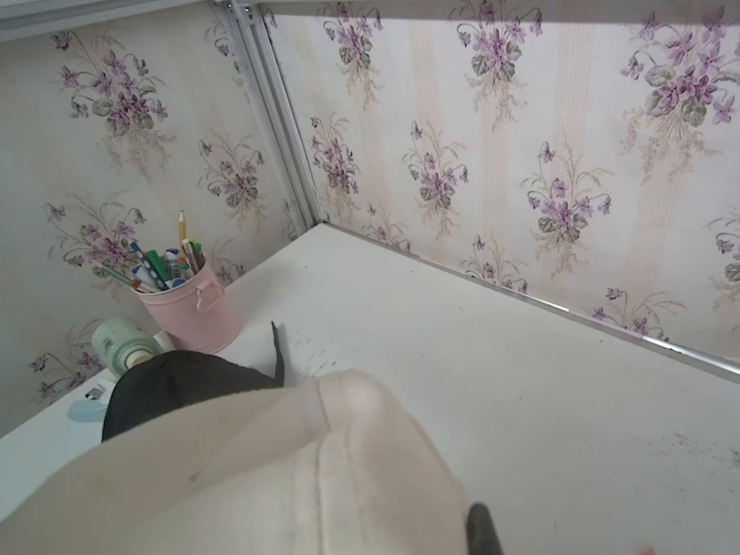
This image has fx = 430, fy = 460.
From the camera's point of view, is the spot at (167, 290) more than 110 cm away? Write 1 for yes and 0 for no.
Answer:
0
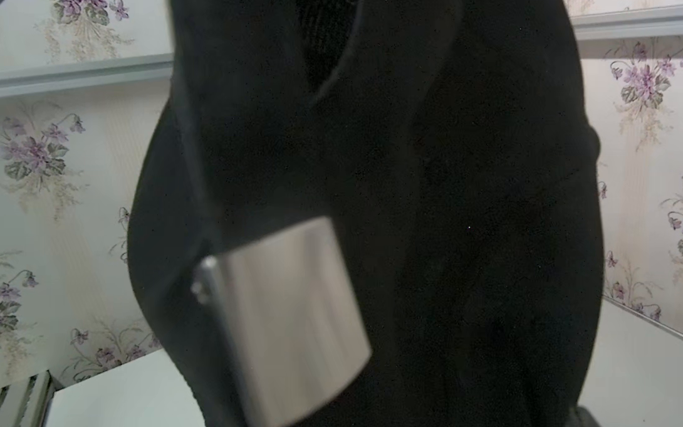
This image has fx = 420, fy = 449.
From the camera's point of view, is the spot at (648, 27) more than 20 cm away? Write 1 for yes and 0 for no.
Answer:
1
